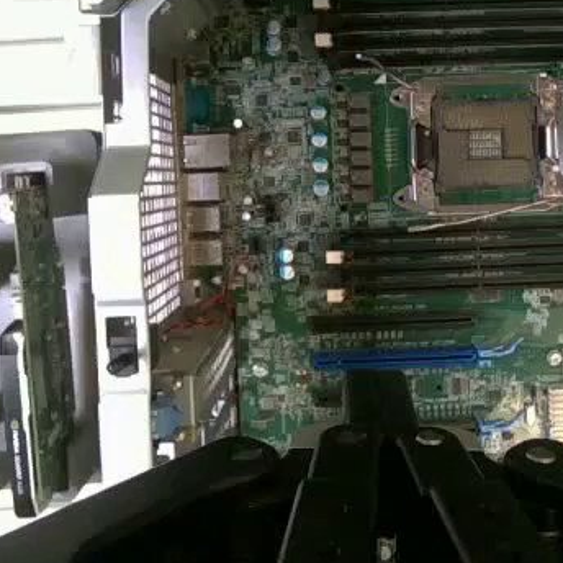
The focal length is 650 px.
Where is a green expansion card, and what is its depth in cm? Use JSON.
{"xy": [35, 344], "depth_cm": 30.8}
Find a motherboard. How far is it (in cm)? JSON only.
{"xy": [470, 189], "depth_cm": 35.7}
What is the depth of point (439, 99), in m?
0.356
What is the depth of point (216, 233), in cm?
34.9
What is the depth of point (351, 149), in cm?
35.5
